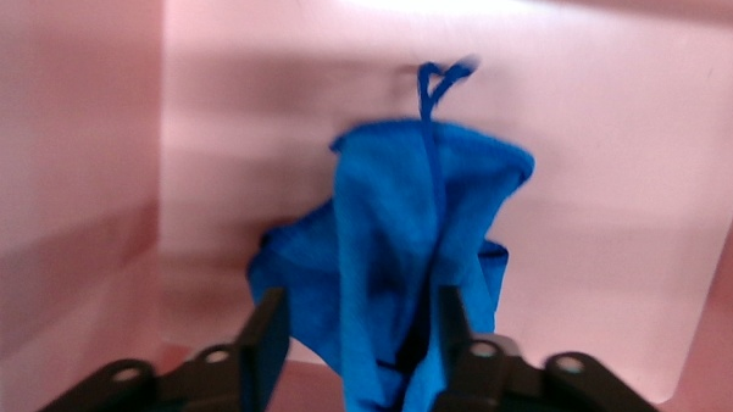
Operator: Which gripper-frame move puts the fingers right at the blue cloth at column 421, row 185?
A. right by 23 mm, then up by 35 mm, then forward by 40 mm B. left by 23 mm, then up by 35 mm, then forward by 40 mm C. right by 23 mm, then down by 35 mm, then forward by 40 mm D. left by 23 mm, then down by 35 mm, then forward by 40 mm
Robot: A. right by 23 mm, then up by 35 mm, then forward by 40 mm
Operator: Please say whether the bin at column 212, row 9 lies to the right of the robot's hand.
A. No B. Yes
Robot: A. No
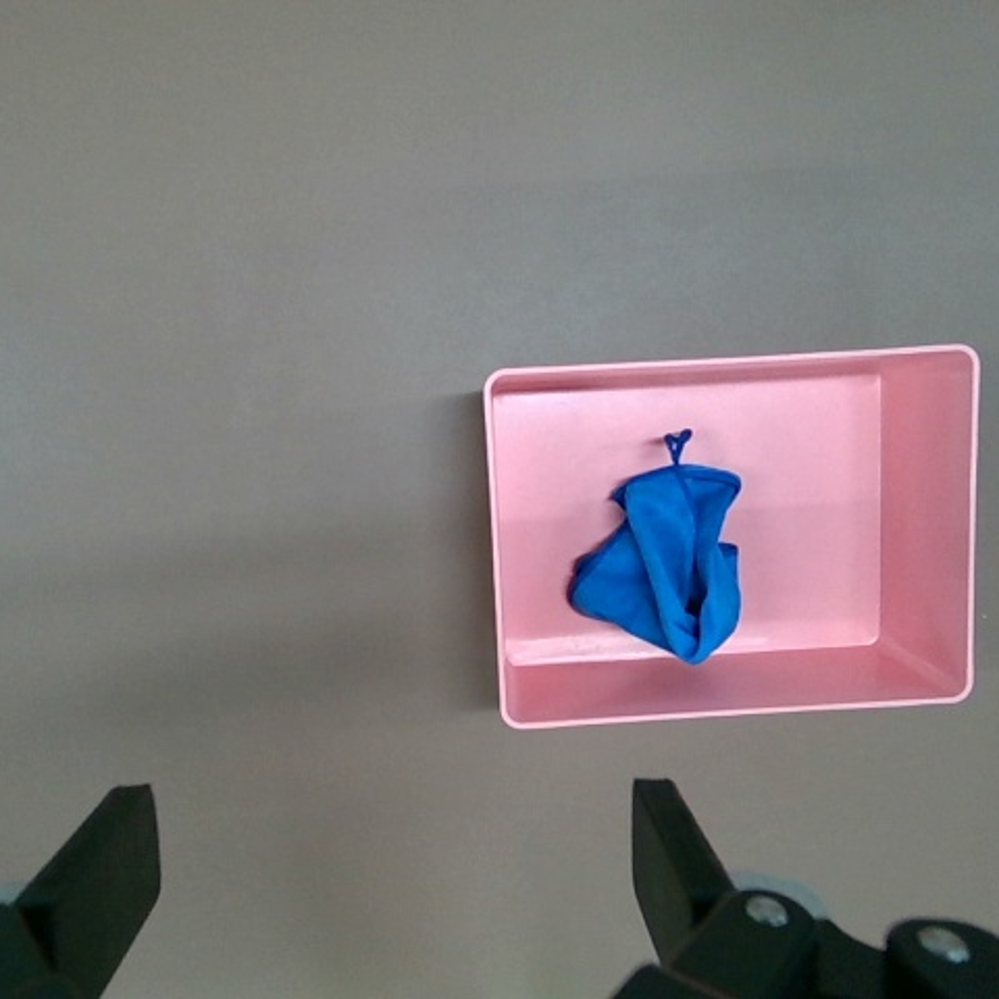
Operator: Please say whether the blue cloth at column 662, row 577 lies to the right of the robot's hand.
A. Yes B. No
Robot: A. Yes
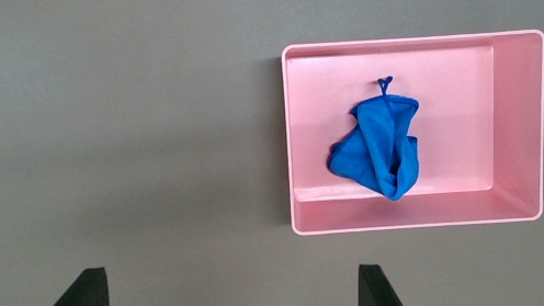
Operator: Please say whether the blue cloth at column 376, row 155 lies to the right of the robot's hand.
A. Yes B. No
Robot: A. Yes
